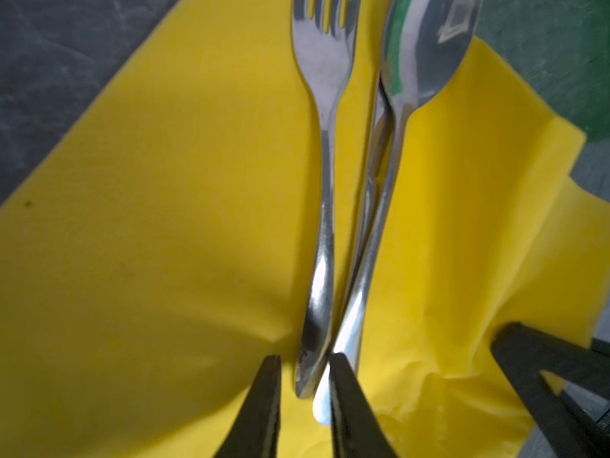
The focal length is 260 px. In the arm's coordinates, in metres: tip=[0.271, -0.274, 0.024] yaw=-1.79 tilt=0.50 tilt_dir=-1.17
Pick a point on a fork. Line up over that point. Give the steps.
Fork: at (322, 40)
Where the gripper would land: (291, 362)
Gap right in the image ≈ 0.010 m
Gap up in the image ≈ 0.105 m
Image right, in the arm's axes = (cos(yaw), sin(yaw)) = (cos(-1.79), sin(-1.79)) = (-0.217, -0.976)
Image up, in the arm's axes = (-sin(yaw), cos(yaw)) = (0.976, -0.217)
Move = gap right * image right + gap up * image up = 0.010 * (-0.217, -0.976) + 0.105 * (0.976, -0.217) = (0.100, -0.033) m
Goal = tip + move = (0.271, -0.274) + (0.100, -0.033) = (0.371, -0.307) m
Distance to move = sqrt(0.100^2 + (-0.033)^2) = 0.105 m
Lined up already (within 0.02 m)? 0.105 >= 0.02, so no
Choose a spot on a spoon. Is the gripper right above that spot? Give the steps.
Spoon: at (430, 22)
Where the gripper would land: (291, 362)
Gap right in the image ≈ 0.048 m
Gap up in the image ≈ 0.114 m
Image right, in the arm's axes = (cos(yaw), sin(yaw)) = (cos(-1.79), sin(-1.79)) = (-0.217, -0.976)
Image up, in the arm's axes = (-sin(yaw), cos(yaw)) = (0.976, -0.217)
Move = gap right * image right + gap up * image up = 0.048 * (-0.217, -0.976) + 0.114 * (0.976, -0.217) = (0.101, -0.072) m
Goal = tip + move = (0.271, -0.274) + (0.101, -0.072) = (0.372, -0.346) m
Distance to move = sqrt(0.101^2 + (-0.072)^2) = 0.124 m
Lined up (within 0.02 m)? 0.124 >= 0.02, so no
